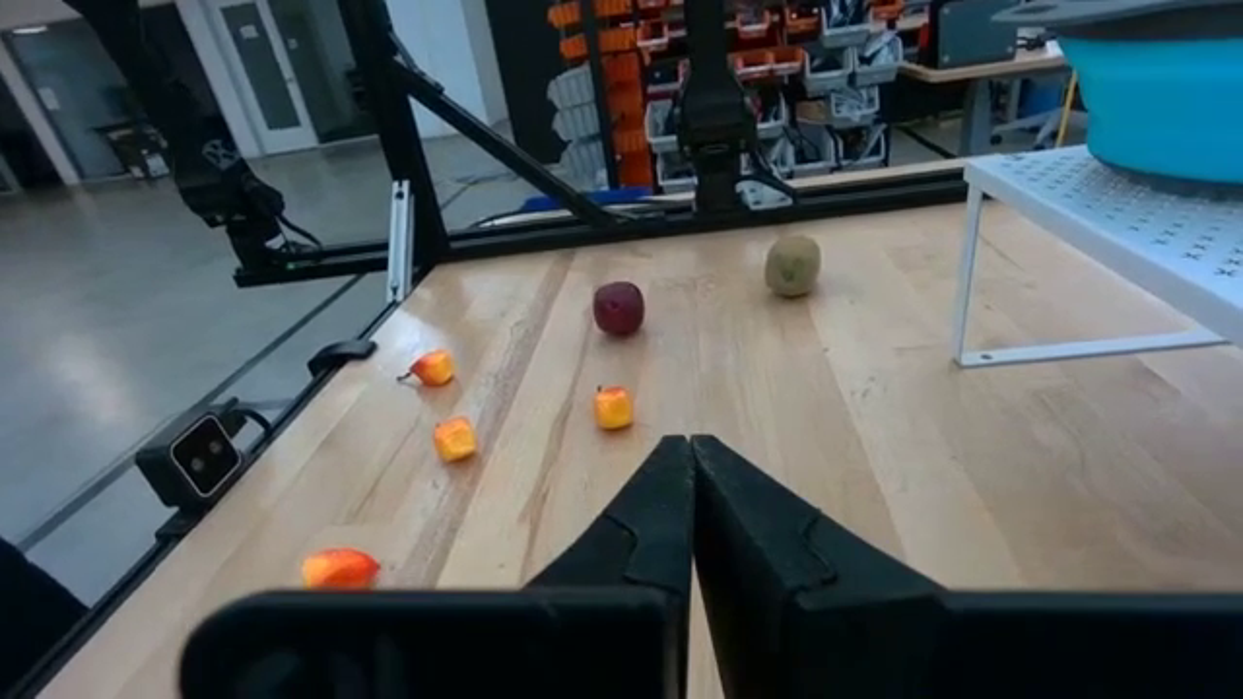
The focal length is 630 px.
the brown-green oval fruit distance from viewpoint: 53.9 centimetres
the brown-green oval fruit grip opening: 4.6 centimetres
